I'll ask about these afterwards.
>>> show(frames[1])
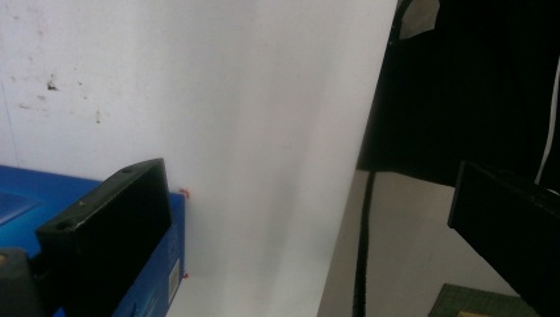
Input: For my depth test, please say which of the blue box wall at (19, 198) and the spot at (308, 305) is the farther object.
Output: the spot at (308, 305)
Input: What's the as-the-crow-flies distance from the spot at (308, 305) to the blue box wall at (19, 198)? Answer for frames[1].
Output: roughly 10.7 inches
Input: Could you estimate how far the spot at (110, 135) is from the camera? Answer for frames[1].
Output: roughly 9.5 inches
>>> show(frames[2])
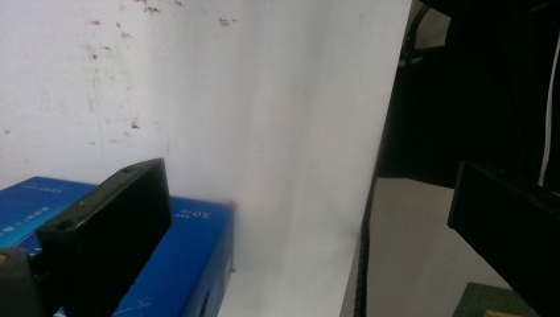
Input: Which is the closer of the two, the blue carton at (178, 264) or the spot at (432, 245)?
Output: the blue carton at (178, 264)
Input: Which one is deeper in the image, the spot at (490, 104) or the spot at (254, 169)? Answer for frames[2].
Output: the spot at (490, 104)
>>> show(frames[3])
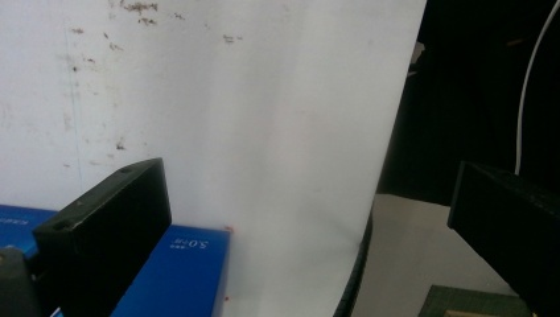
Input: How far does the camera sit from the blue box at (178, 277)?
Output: roughly 9.2 inches
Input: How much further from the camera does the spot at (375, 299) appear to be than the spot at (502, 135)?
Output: roughly 30.3 inches
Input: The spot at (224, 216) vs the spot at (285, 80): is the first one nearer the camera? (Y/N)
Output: N
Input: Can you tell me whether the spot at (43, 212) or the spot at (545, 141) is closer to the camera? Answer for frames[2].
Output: the spot at (43, 212)
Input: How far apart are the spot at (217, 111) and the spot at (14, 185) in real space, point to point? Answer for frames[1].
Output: roughly 6.8 inches
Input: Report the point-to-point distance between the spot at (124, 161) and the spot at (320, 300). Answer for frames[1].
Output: roughly 9.2 inches
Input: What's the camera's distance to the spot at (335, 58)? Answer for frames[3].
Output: roughly 10.0 inches
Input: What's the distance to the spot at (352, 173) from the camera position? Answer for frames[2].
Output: roughly 11.9 inches
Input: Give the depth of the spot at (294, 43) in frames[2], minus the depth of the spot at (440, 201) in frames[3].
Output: -7.6 inches
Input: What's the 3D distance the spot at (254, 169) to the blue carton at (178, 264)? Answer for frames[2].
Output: roughly 4.7 inches
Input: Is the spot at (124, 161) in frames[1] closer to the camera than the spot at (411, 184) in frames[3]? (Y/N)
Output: Y
